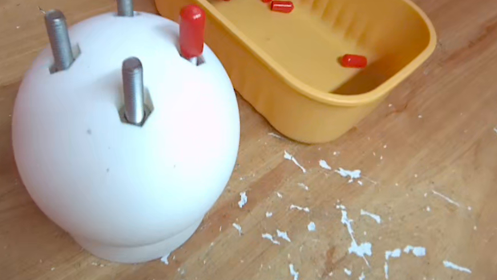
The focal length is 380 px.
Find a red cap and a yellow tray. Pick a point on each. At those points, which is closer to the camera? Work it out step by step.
Red cap: pixel (191, 28), depth: about 16.9 cm
Yellow tray: pixel (308, 92), depth: about 25.0 cm
Comparison: 16.9 < 25.0
Answer: red cap
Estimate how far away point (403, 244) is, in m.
0.265
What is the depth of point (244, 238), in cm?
24.9
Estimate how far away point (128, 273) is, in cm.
22.5
